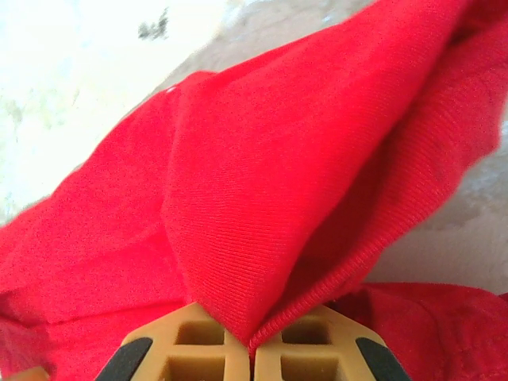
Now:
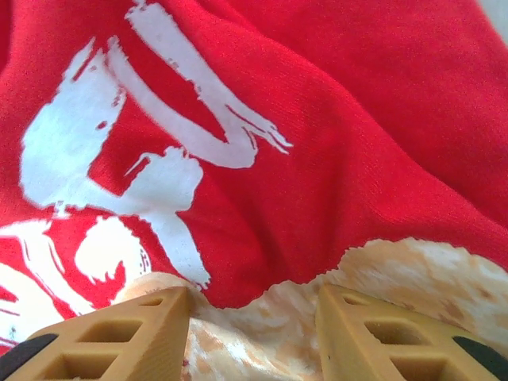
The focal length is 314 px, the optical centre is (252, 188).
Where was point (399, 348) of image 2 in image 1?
on the gripper
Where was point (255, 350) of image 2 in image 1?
out of view
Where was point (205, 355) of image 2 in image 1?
out of view
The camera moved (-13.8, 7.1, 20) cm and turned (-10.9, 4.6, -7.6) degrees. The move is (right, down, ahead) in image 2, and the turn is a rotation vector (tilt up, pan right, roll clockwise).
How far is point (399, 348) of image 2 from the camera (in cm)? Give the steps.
In image 1: it moves with the camera, so can't triangulate
Estimated depth ~ 6.0 cm
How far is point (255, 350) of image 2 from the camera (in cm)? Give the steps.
In image 1: out of view, so can't triangulate
Estimated depth ~ 9.0 cm
